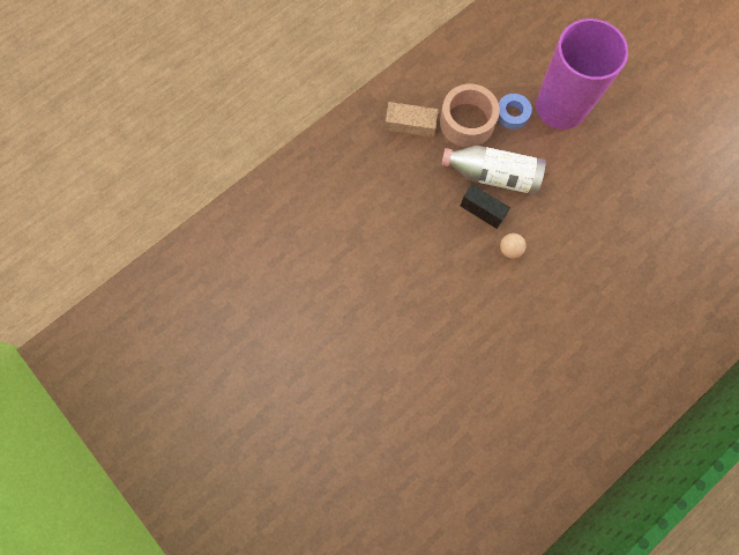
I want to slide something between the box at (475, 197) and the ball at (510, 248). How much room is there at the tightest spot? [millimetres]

22

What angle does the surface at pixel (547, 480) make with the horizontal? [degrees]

0

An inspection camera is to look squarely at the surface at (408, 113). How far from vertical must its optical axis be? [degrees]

0

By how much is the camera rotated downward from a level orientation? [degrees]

75

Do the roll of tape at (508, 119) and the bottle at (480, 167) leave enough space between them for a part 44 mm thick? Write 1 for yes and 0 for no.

1

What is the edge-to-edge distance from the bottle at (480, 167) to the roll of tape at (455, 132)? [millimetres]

15

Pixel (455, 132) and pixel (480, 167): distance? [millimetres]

85

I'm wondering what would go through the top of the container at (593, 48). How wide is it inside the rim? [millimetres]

102

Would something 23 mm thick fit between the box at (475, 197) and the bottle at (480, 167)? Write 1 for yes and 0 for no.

0

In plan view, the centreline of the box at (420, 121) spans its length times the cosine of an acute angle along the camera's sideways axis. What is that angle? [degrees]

9

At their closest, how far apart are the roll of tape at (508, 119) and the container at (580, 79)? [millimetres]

14

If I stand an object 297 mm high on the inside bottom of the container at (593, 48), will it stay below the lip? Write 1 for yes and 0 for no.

0

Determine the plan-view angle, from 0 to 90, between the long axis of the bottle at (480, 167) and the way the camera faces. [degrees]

78

